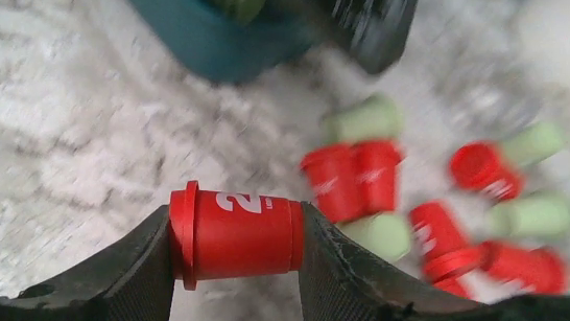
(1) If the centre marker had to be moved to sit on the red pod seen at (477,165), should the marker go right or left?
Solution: right
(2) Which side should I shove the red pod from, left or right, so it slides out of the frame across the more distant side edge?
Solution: right
